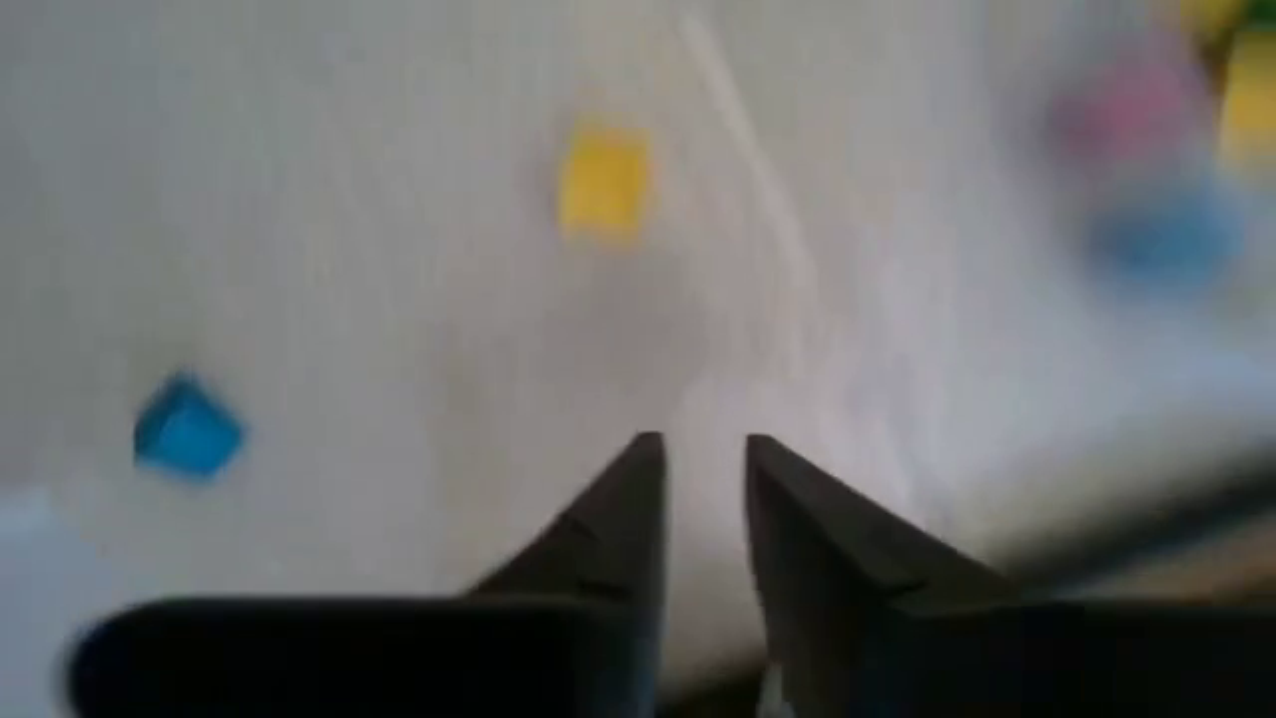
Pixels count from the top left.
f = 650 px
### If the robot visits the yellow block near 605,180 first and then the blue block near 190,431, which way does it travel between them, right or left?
left

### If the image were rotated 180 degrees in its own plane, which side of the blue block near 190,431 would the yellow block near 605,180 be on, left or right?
left

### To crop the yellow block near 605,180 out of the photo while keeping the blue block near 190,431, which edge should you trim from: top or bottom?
top

